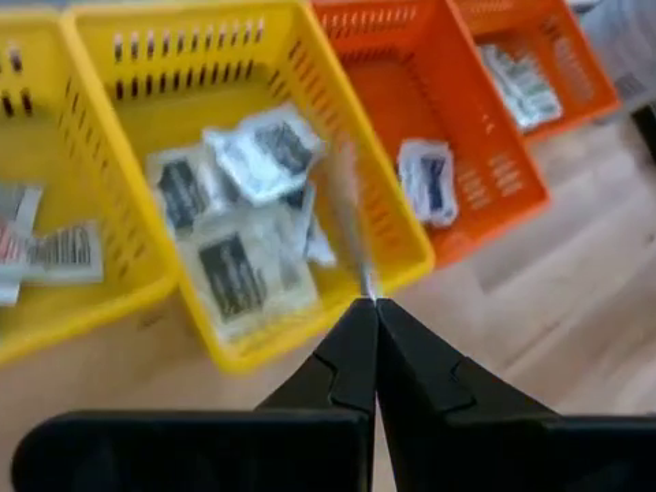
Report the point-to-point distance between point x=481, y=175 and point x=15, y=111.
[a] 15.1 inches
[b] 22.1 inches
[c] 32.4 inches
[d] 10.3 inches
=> [d] 10.3 inches
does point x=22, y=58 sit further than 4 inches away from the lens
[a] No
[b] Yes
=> [b] Yes
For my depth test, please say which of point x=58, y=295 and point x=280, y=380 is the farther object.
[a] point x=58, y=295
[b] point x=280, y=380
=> [b] point x=280, y=380
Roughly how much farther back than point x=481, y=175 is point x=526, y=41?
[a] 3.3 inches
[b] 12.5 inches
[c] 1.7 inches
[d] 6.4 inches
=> [a] 3.3 inches
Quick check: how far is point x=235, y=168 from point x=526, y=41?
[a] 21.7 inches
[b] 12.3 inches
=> [b] 12.3 inches
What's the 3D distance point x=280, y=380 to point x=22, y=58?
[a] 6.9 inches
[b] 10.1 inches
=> [a] 6.9 inches
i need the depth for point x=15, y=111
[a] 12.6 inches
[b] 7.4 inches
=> [b] 7.4 inches
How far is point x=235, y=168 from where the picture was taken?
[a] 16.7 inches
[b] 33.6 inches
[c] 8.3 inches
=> [c] 8.3 inches
